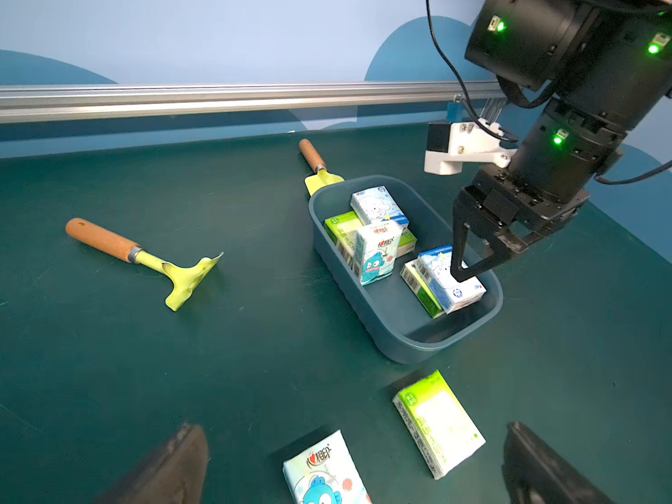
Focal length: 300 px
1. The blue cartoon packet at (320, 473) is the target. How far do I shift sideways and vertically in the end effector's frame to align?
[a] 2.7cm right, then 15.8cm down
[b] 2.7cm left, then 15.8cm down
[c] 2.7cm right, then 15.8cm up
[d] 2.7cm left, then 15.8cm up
b
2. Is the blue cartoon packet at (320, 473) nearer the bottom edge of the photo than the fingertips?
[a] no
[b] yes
b
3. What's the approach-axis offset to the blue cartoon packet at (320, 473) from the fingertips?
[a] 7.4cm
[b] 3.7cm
a
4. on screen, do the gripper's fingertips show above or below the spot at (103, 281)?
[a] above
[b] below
b
